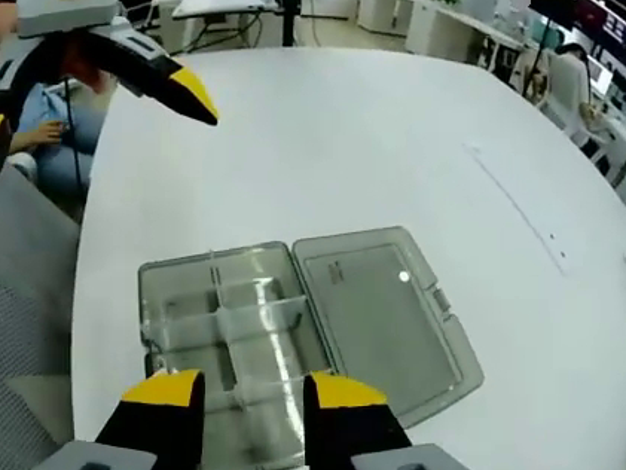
Input: is the spot at x=263, y=266 closer than 50 cm to the camera
Write 1 for yes and 0 for no.
Output: 1
Input: What's the distance to the spot at x=301, y=308 from the camera position in centimeters?
Output: 21.8
Input: how far apart the spot at x=263, y=266 and the spot at x=235, y=125
[centimeters]
Output: 26.2
Input: Does the camera see the spot at x=317, y=214 from a shorter distance than the spot at x=235, y=125? Write 1 for yes and 0 for no.
Output: 1
Input: How far away does the spot at x=51, y=382 sit from the point where this was shot in centimeters?
Output: 17.6
Input: Depth to the spot at x=372, y=237, please. [centimeters]
Output: 27.9
